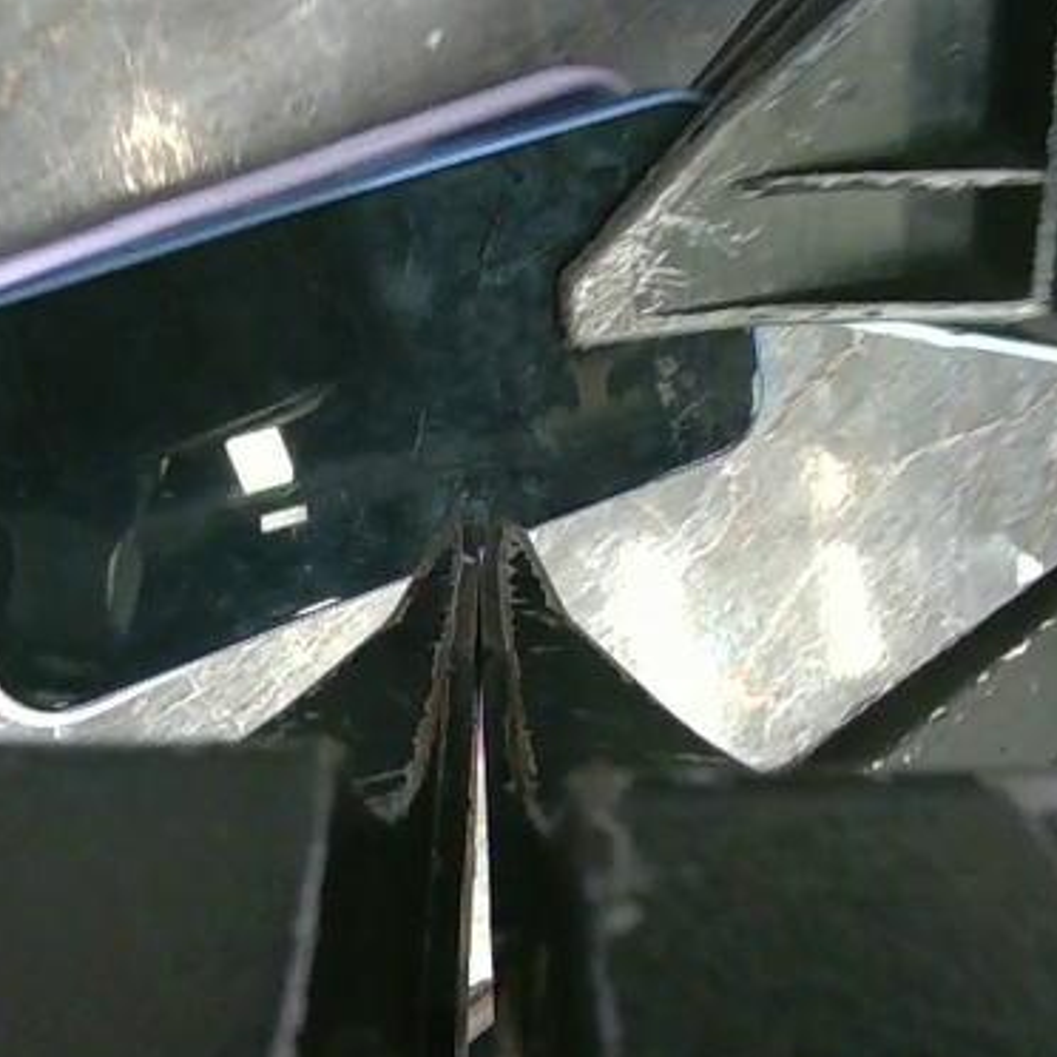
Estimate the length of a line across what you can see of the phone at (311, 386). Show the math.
True size ≈ 7.7 cm
Endpoints: (234, 183), (385, 581)
Apparent size = √((385 − 234)² + (581 − 183)²) = 426 px
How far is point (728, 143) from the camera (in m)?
0.180
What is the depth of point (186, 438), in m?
0.183
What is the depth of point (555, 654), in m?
0.099
